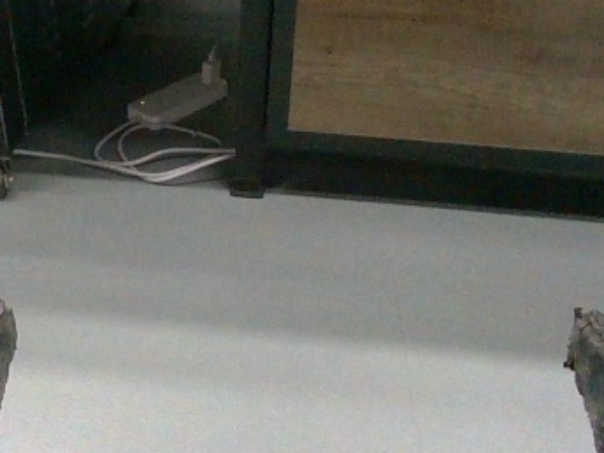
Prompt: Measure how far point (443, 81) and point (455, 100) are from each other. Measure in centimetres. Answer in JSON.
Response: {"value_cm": 3.5}

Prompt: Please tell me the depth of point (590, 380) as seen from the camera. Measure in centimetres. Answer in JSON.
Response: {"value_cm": 10.1}

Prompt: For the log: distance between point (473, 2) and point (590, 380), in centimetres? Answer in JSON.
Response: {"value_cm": 88.1}

